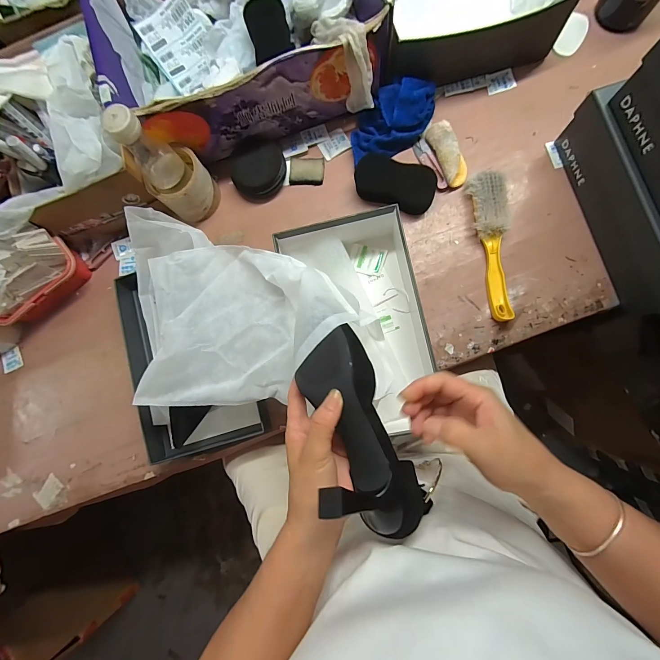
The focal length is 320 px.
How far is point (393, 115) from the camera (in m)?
0.481
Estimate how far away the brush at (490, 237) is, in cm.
47.8
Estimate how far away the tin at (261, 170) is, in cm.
53.2
